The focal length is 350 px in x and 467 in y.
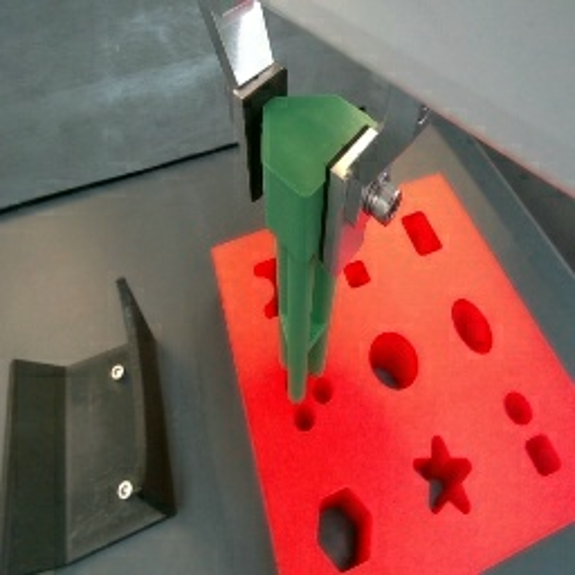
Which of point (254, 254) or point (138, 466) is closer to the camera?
point (138, 466)

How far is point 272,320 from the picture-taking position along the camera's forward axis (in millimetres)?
275

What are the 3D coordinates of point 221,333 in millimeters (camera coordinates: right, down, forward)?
(-56, 32, 328)

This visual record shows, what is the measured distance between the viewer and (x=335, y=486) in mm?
223

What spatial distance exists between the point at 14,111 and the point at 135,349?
295 millimetres

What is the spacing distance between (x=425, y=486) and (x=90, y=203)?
1.289ft

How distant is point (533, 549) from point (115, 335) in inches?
14.25

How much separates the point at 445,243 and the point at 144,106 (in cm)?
34.6

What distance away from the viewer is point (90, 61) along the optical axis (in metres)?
0.39

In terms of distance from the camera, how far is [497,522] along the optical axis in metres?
0.21

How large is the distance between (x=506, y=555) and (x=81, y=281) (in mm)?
385

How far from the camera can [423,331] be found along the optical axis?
0.27 m

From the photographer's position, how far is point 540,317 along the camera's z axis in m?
0.33

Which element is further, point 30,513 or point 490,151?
point 490,151

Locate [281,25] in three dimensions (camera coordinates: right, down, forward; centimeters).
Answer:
(0.1, -24.0, 42.6)

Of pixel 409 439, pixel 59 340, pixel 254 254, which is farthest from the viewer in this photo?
pixel 59 340

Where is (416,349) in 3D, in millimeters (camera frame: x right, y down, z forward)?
(102, 35, 264)

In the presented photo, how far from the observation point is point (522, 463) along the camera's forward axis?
9.00 inches

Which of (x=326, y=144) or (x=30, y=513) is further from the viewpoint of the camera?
(x=30, y=513)

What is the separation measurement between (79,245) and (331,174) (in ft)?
1.13

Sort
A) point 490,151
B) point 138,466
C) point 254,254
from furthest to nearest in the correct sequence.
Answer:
point 490,151
point 254,254
point 138,466

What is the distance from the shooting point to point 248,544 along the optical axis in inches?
10.00

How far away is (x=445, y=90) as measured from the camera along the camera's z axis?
0.07 metres
